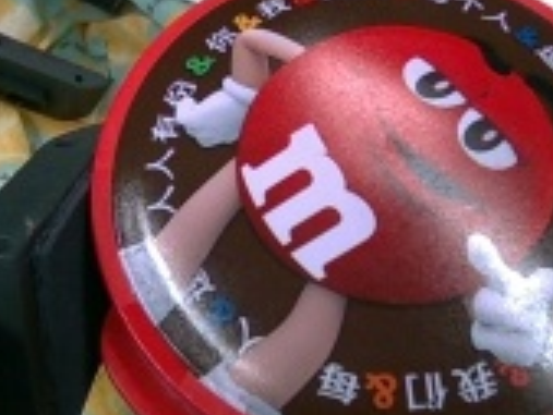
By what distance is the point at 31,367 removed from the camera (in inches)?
2.85

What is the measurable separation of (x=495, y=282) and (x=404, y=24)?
3.6 cm

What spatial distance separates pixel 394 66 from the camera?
0.289 ft

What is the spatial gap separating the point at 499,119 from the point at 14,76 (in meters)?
0.173

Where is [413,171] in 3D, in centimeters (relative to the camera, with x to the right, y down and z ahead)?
(1.6, -0.4, 8.2)

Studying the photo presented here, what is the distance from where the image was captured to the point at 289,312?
0.248ft

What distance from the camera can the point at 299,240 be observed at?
0.258 ft

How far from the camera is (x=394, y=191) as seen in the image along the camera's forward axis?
0.265 feet

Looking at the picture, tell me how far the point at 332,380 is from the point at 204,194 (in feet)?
0.082

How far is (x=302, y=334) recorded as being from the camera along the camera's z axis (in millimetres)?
75

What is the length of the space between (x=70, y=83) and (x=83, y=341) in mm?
153

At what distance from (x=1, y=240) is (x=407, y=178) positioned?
44mm

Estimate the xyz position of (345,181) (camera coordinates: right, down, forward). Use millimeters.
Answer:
(8, -3, 81)

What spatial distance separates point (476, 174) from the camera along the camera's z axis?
0.269ft

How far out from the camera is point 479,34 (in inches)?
3.56

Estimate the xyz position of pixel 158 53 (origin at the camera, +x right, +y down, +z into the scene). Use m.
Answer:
(-0.015, -0.019, 0.089)

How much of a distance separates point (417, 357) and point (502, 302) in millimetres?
11

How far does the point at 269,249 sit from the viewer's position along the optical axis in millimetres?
78
